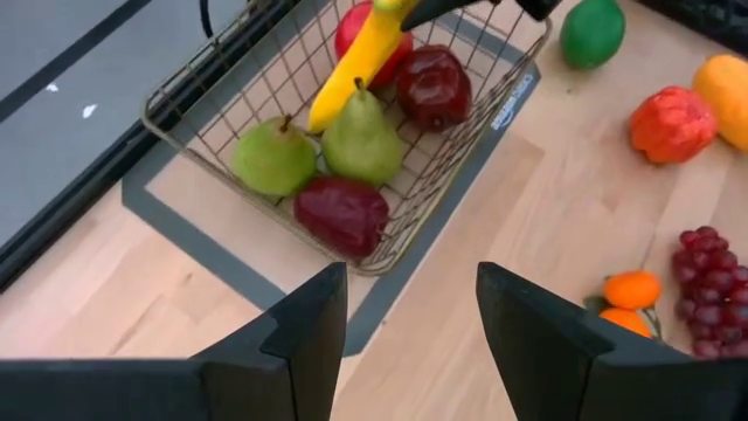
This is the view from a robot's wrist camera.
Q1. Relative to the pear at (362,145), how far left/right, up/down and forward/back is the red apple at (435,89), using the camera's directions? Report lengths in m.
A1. 0.067 meters to the right, 0.055 meters up, 0.015 meters forward

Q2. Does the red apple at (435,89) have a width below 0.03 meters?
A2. No

